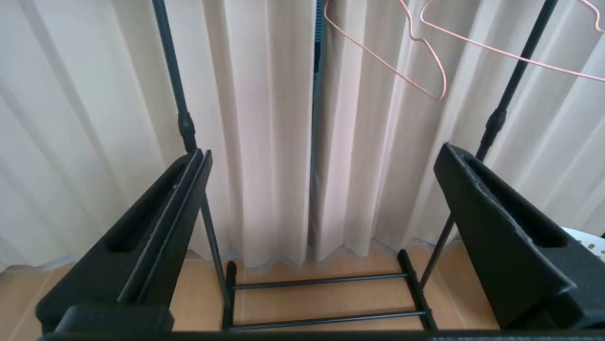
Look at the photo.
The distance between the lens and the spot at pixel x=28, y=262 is 128.9 centimeters.
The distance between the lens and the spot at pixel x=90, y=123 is 85.6 centimeters.
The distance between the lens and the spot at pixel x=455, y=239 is 146.7 centimeters.
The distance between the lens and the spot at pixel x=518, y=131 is 107.1 centimeters.
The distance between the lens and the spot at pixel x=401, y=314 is 119.1 centimeters.
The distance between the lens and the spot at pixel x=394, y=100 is 90.1 centimeters.
